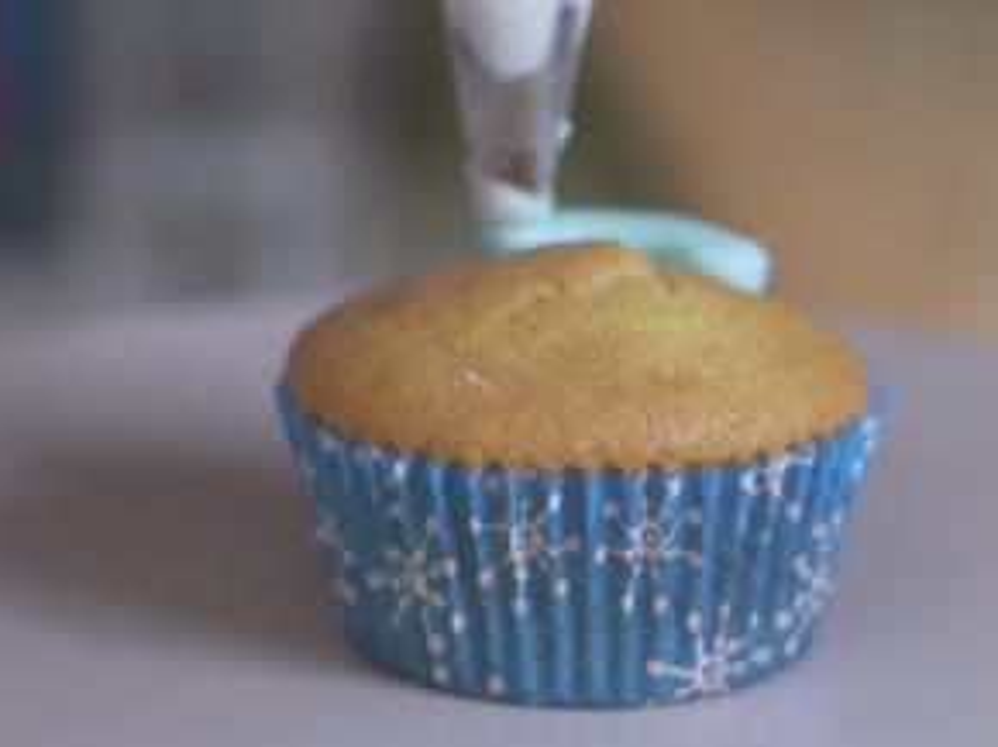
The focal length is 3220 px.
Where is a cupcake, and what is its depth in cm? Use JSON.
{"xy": [579, 476], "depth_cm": 36.8}
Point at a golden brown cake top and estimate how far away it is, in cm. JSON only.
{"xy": [576, 366], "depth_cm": 37.4}
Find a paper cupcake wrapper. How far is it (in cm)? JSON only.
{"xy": [583, 562], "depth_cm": 37.6}
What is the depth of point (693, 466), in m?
0.37
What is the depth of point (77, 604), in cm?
39.8
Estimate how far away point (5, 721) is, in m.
0.36
